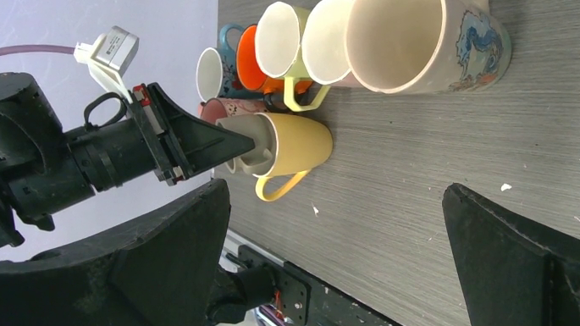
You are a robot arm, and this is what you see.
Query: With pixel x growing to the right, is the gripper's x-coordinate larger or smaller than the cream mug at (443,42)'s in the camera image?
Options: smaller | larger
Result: smaller
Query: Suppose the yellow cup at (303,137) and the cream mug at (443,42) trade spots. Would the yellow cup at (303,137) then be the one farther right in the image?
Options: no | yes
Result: yes
